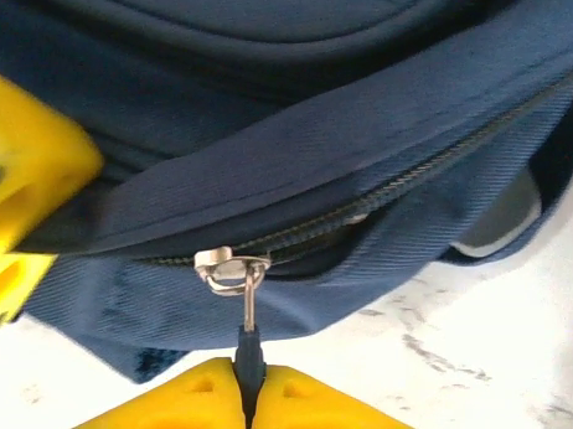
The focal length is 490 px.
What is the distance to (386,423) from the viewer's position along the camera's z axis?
0.071 m

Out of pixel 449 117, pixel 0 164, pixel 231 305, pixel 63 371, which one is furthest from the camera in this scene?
pixel 63 371

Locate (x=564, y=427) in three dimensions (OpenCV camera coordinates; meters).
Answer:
(0.086, 0.066, 0.159)

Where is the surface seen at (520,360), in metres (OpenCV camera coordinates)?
(0.074, 0.046, 0.162)

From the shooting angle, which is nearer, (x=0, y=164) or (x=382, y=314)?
(x=0, y=164)

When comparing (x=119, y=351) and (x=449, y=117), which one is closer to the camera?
(x=449, y=117)

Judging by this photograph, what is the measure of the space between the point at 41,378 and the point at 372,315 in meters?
0.113

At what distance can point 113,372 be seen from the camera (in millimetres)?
159

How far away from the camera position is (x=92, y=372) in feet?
0.523

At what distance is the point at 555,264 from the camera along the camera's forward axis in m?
0.168

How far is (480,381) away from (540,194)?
6.6 centimetres

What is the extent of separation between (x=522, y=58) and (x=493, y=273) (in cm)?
8.4

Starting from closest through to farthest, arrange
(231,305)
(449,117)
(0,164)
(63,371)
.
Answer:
(0,164)
(449,117)
(231,305)
(63,371)

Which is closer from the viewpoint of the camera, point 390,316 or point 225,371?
point 225,371

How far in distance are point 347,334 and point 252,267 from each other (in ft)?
0.251

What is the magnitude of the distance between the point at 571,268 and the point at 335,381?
86mm

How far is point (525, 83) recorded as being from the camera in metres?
0.104

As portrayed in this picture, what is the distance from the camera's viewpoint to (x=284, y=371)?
8.7 cm

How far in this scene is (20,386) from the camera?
0.158 meters

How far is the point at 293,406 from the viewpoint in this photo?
74mm

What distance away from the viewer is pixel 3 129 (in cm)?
7.5

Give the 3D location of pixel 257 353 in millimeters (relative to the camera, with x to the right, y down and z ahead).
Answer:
(-5, 25, 86)
